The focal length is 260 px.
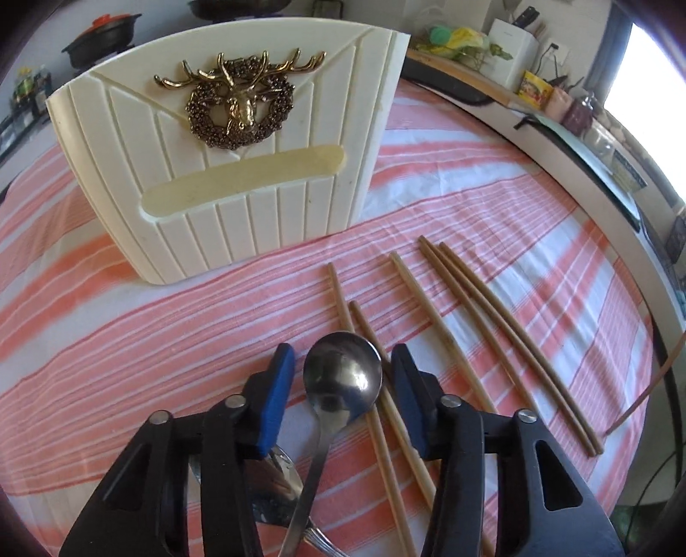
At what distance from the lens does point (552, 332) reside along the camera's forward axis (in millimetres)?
153

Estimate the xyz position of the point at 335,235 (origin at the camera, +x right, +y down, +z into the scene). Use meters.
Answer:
(-0.004, -0.030, 0.166)

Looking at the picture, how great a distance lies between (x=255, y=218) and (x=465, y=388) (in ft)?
0.466

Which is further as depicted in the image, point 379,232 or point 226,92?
point 379,232

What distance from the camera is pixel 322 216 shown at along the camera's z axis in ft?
0.482

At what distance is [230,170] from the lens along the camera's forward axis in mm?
96

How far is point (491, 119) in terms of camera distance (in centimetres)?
33.2

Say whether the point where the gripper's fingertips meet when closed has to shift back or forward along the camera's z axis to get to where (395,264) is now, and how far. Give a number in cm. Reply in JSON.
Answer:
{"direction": "forward", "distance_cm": 2.8}

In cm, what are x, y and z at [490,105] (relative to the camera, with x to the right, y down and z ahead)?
(25.2, -29.9, 31.7)

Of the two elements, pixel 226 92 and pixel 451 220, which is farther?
pixel 451 220

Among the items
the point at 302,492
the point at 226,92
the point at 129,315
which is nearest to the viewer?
the point at 226,92

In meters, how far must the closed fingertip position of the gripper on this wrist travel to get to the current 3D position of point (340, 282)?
0.039

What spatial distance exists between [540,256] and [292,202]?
0.722ft

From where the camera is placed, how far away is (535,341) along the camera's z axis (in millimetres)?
147

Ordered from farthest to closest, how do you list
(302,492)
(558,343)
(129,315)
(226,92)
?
(558,343)
(129,315)
(302,492)
(226,92)

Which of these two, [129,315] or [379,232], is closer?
[129,315]

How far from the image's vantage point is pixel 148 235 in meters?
0.099

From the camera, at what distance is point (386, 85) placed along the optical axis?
0.294 feet

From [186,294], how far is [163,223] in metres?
0.046

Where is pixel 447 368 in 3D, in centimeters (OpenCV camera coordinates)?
(5.8, 4.6, 13.0)

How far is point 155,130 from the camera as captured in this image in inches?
2.50

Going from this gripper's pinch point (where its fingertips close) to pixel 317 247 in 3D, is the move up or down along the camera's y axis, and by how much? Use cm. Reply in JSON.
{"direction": "up", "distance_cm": 5.6}

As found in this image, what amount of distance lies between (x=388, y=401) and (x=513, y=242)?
0.177m

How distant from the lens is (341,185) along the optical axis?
13.3 cm

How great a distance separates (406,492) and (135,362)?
0.150 m

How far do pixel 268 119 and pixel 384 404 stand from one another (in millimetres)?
132

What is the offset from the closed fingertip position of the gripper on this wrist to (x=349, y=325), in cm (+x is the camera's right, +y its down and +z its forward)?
(0.5, -1.3, 0.3)
